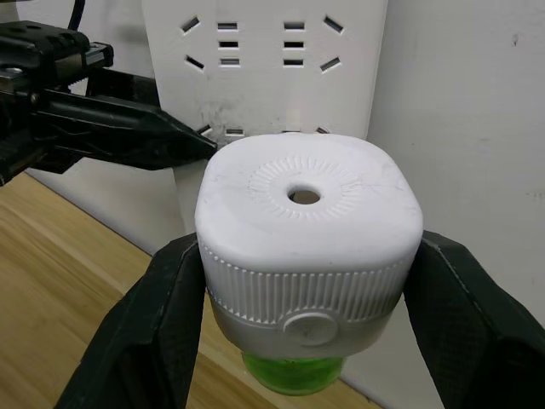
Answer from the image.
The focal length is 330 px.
As for the green bottle located at [289, 375] and the spot at pixel [523, 329], the farther away is the green bottle located at [289, 375].
As for the spot at pixel [360, 207] and the spot at pixel [31, 229], the farther away is the spot at pixel [31, 229].
As for the spot at pixel [478, 97] and the spot at pixel [450, 244], the farther away is the spot at pixel [478, 97].
